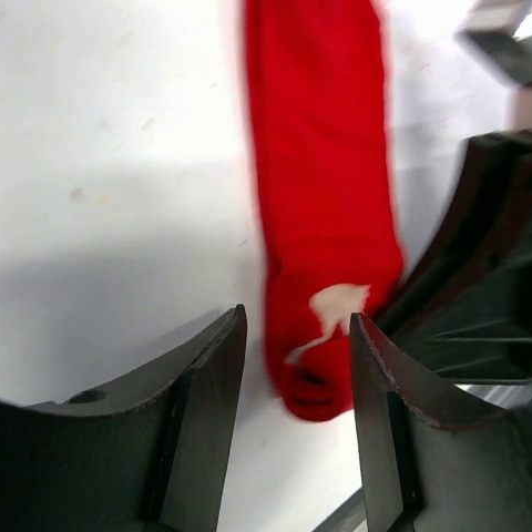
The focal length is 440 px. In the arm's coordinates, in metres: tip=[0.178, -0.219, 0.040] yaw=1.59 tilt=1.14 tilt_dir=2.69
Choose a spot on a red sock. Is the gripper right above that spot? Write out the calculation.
Red sock: at (314, 52)
Spot straight below the gripper: (240, 315)
Gap right in the image ≈ 0.027 m
Gap up in the image ≈ 0.115 m
Image right, in the arm's axes = (cos(yaw), sin(yaw)) = (cos(1.59), sin(1.59)) = (-0.019, 1.000)
Image up, in the arm's axes = (-sin(yaw), cos(yaw)) = (-1.000, -0.019)
Move = gap right * image right + gap up * image up = 0.027 * (-0.019, 1.000) + 0.115 * (-1.000, -0.019) = (-0.116, 0.025) m
Goal = tip + move = (0.178, -0.219) + (-0.116, 0.025) = (0.062, -0.194) m
Distance to move = sqrt((-0.116)^2 + 0.025^2) = 0.119 m
Lined up (within 0.02 m)? 0.119 >= 0.02, so no
